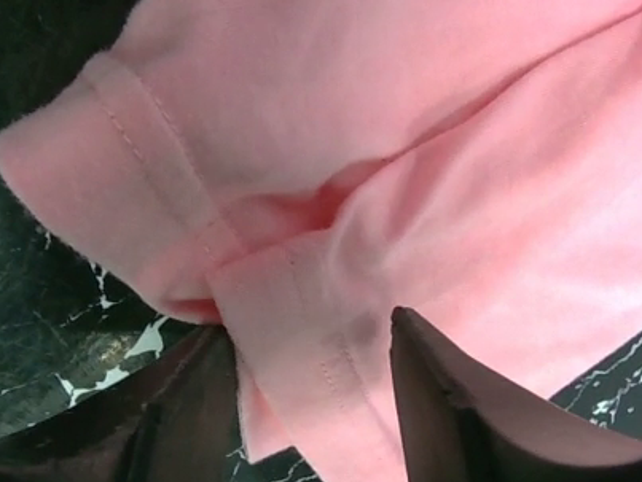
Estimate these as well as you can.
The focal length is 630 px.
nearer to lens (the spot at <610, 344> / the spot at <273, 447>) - the spot at <273, 447>
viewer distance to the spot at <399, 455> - 180 mm
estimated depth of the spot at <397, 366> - 131 mm
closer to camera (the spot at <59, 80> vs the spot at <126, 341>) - the spot at <59, 80>
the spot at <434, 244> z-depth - 149 mm
